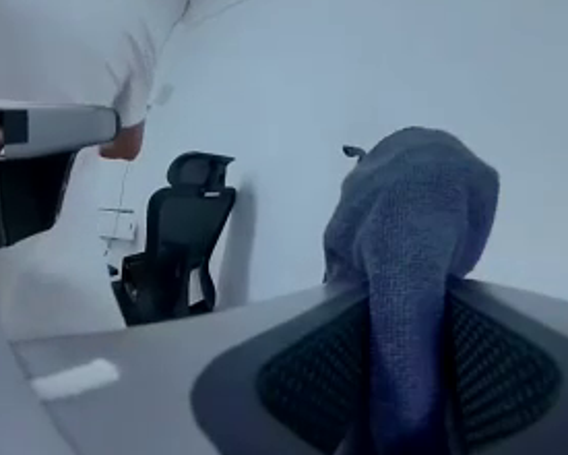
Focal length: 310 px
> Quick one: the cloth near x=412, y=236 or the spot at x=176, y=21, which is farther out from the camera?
the spot at x=176, y=21
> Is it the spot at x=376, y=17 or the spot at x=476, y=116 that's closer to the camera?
the spot at x=476, y=116
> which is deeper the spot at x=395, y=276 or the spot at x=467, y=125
the spot at x=467, y=125
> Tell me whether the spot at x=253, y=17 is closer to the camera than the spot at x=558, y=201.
no
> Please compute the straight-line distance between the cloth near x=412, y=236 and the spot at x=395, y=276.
about 13mm
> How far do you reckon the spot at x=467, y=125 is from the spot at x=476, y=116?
about 39mm
